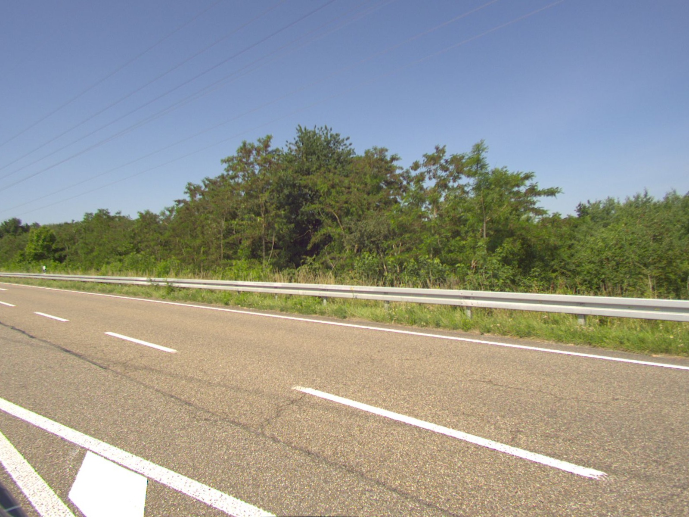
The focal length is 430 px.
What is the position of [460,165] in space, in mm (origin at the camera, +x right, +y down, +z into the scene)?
(4493, -3538, 17060)

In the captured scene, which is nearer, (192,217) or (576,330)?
(576,330)

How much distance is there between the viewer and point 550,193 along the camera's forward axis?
682 inches

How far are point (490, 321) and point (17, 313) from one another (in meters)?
13.8

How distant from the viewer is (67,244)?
5251cm

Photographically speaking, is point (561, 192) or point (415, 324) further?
point (561, 192)

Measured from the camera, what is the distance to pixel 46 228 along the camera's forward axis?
53.9 m

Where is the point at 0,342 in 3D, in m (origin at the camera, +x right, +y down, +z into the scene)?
(-6.60, 1.57, 7.86)

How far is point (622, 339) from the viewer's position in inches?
271

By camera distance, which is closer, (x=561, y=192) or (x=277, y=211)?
(x=561, y=192)

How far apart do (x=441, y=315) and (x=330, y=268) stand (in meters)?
18.9

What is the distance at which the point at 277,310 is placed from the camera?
12.0m

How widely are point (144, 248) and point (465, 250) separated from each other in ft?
93.9

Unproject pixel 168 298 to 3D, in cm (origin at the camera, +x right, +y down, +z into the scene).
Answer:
(-675, 148, 1604)

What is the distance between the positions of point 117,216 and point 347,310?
148ft

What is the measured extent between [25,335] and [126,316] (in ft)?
9.55

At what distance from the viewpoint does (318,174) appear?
27.2 metres

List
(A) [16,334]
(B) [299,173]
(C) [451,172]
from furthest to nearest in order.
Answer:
(B) [299,173], (C) [451,172], (A) [16,334]

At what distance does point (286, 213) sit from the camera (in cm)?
3026

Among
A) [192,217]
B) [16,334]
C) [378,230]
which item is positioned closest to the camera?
[16,334]

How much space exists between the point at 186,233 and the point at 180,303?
29.8m

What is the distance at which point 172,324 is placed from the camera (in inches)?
394

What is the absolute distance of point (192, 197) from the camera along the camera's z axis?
34.9 meters
